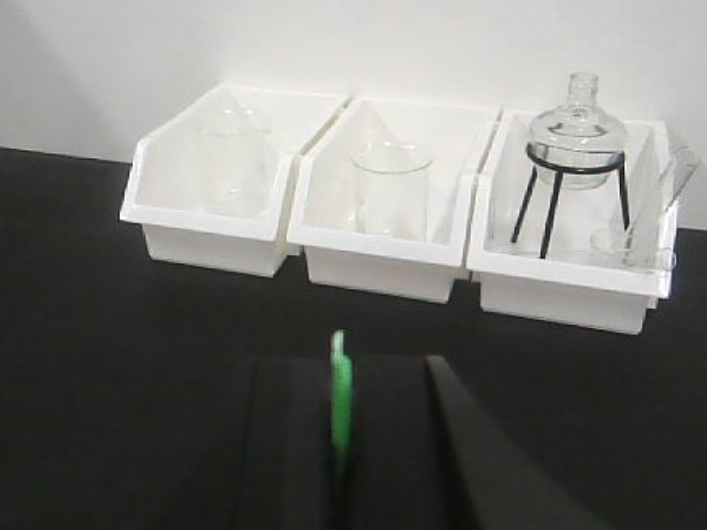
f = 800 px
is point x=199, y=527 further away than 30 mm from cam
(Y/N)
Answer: Y
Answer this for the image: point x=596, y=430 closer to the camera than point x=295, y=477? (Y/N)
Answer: N
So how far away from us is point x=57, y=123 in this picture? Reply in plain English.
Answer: About 976 mm.
